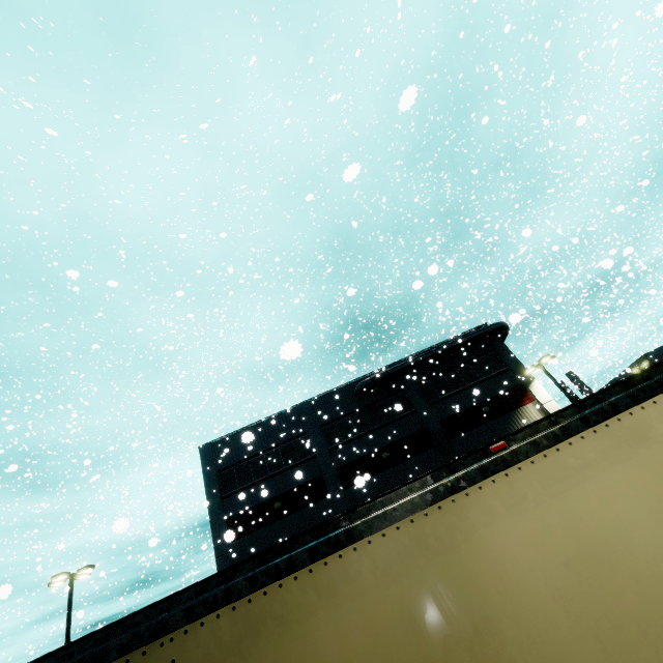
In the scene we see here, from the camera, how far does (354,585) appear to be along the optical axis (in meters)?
2.38

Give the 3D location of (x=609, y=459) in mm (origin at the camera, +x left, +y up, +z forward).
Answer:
(-2185, -1005, 2604)

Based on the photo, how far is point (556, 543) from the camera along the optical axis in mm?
2357

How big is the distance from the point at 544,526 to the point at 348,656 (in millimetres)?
1625

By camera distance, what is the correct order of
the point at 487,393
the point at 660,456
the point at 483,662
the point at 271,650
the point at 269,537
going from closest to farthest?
the point at 483,662 → the point at 271,650 → the point at 660,456 → the point at 269,537 → the point at 487,393

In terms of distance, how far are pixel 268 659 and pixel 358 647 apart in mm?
612

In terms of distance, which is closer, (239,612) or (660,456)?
(239,612)

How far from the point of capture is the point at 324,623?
2.29 metres

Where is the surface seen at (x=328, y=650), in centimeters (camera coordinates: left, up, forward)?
(2, -212, 221)

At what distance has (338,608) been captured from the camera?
2.32 m

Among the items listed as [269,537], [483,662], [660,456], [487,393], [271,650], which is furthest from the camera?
[487,393]

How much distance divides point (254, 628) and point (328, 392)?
2407cm

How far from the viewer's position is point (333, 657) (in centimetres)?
219

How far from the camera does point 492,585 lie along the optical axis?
228 centimetres

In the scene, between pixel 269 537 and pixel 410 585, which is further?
pixel 269 537

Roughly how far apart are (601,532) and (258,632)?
8.25ft

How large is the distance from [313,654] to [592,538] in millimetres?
2086

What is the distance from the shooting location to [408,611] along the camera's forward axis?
2.26 metres

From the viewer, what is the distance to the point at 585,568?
7.42 ft

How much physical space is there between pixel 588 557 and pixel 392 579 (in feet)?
4.47

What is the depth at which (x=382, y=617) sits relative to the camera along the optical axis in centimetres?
226

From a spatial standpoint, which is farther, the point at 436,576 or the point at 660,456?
the point at 660,456

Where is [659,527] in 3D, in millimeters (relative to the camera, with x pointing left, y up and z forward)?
(-2303, -1379, 2328)
